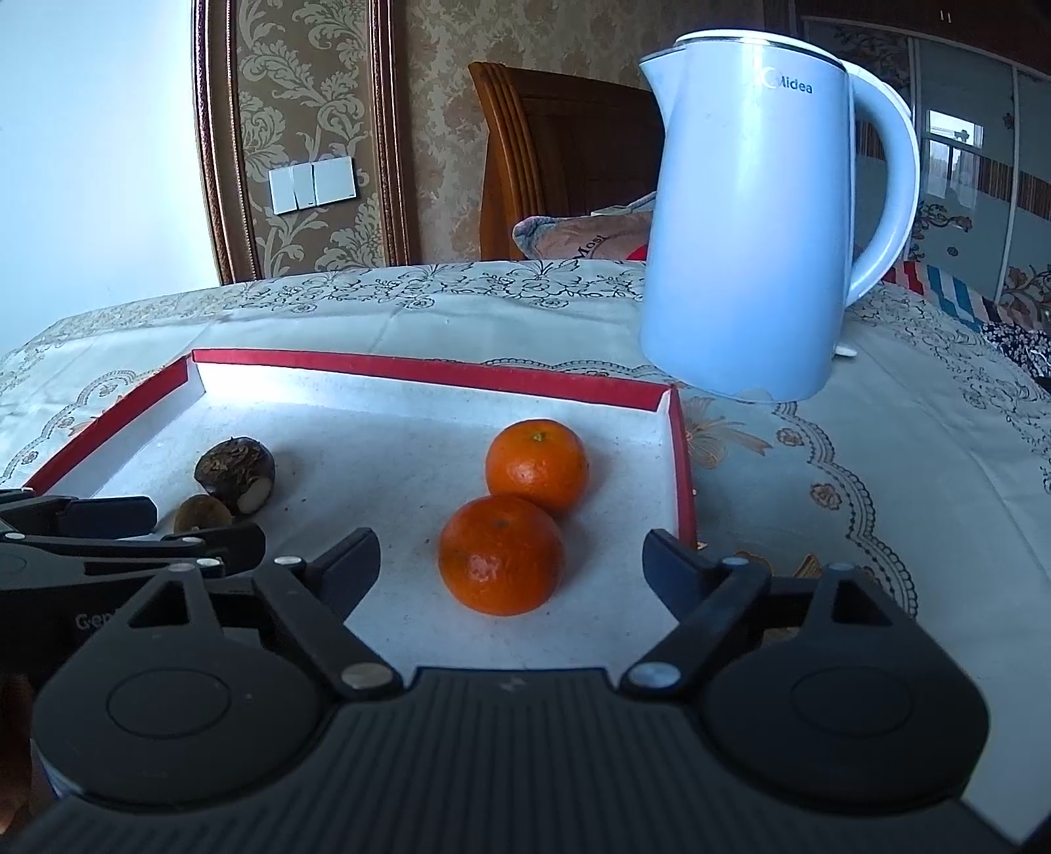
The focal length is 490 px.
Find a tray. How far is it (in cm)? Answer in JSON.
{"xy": [381, 443], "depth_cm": 25.1}
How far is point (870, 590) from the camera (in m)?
0.066
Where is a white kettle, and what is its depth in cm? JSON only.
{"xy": [753, 274], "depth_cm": 25.9}
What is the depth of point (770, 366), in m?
0.276
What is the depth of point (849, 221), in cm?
24.3
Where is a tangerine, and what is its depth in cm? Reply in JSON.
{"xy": [501, 556], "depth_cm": 15.0}
